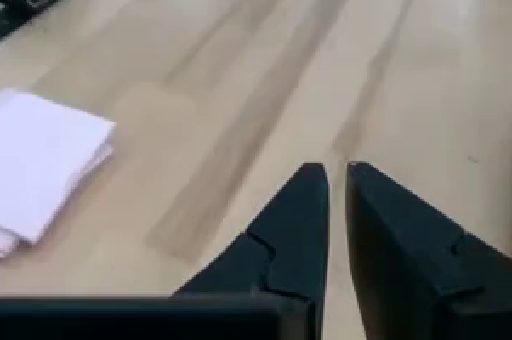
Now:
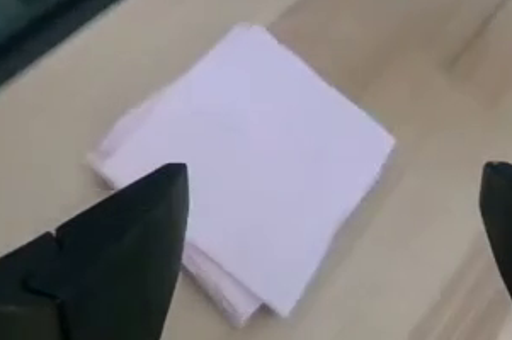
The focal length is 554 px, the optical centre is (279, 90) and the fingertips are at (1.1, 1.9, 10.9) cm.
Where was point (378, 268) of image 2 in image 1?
[117, 202]
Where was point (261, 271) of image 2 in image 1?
[10, 213]
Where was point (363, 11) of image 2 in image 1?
[98, 68]
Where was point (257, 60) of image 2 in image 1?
[8, 104]
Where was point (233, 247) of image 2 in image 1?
out of view
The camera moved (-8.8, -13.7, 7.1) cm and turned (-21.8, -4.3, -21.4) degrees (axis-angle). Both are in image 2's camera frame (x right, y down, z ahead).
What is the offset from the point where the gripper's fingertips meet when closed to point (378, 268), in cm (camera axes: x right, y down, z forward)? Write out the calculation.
Same point in image 1: (117, 202)
Lens distortion: small
Without the rotation = (117, 202) rotated by (21.8, 4.3, 21.4) degrees = (169, -66)
Shift in y = -66 - 268 = -334 px
Pixels from centre = -66 - 90 = -156 px
Depth = (focal length * move down - pixels from centre * move ahead) / shift = (554 * (-13.7) - (-156) * 7.1) / (-334) = (-7589.8 - (-1107.6)) / (-334) = -6482.2 / (-334) = 19.4 cm
Right of the camera = (x - centre x) * depth / focal length = (378 - 279) * 19.4 / 554 = 3.5 cm
Down from the camera = (y - centre y) * depth / focal length = (268 - 90) * 19.4 / 554 = 6.2 cm
From the fingertips = (right, down, depth) - fingertips = (3.5, 6.2, 19.4) - (1.1, 1.9, 10.9) = (2.4, 4.3, 8.5) cm
Between the fingers? no
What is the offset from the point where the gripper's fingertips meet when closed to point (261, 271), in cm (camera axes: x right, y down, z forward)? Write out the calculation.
Same point in image 1: (10, 213)
Lens distortion: small
Without the rotation = (10, 213) rotated by (21.8, 4.3, 21.4) degrees = (67, -95)
Shift in y = -95 - 271 = -366 px
Pixels from centre = -95 - 90 = -185 px
Depth = (focal length * move down - pixels from centre * move ahead) / shift = (554 * (-13.7) - (-185) * 7.1) / (-366) = (-7589.8 - (-1313.5)) / (-366) = -6276.3 / (-366) = 17.1 cm
Right of the camera = (x - centre x) * depth / focal length = (261 - 279) * 17.1 / 554 = -0.6 cm
Down from the camera = (y - centre y) * depth / focal length = (271 - 90) * 17.1 / 554 = 5.6 cm
From the fingertips = (right, down, depth) - fingertips = (-0.6, 5.6, 17.1) - (1.1, 1.9, 10.9) = (-1.7, 3.7, 6.2) cm
Between the fingers? no
